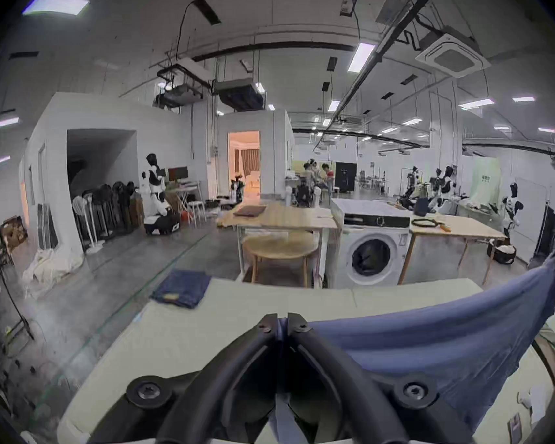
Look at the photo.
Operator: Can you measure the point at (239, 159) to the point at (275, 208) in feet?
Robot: 17.3
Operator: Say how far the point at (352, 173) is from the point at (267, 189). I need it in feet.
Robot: 13.0
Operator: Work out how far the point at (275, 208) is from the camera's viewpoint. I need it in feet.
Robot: 6.3
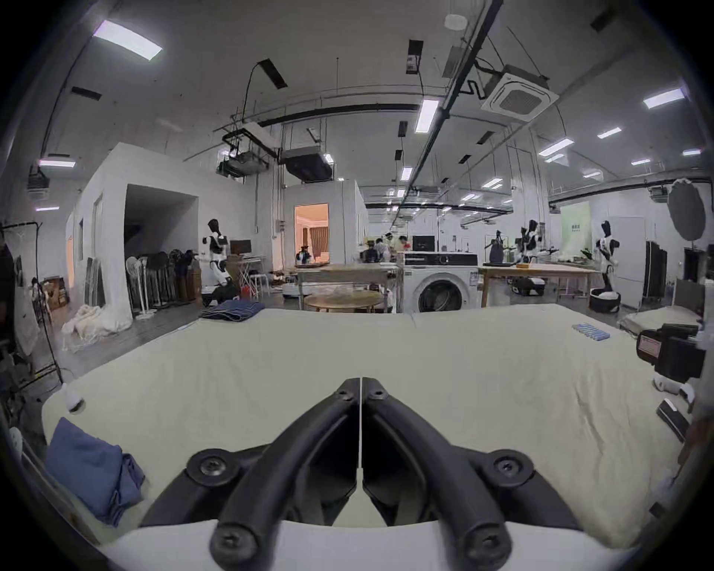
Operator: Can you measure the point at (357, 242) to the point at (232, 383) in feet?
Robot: 20.5
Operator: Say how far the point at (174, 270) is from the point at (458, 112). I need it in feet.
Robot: 28.4
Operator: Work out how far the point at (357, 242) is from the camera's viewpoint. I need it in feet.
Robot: 21.2
